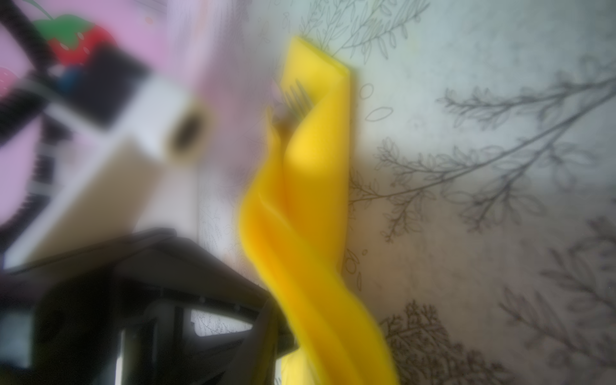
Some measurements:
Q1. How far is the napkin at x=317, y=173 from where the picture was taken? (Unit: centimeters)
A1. 9.0 cm

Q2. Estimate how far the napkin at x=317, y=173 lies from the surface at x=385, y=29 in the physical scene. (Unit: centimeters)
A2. 5.6 cm

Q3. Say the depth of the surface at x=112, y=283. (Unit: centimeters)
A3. 7.9 cm

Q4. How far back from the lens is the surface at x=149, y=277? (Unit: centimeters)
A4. 8.3 cm

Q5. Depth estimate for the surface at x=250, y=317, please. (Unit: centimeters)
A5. 9.6 cm

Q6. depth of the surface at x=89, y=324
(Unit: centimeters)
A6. 7.3 cm

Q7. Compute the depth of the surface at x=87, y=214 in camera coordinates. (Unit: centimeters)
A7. 8.7 cm

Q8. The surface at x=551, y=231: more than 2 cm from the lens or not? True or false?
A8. True

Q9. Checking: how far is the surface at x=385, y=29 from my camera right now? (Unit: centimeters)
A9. 8.0 cm

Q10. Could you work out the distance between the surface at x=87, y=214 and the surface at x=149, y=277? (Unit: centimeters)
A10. 3.6 cm

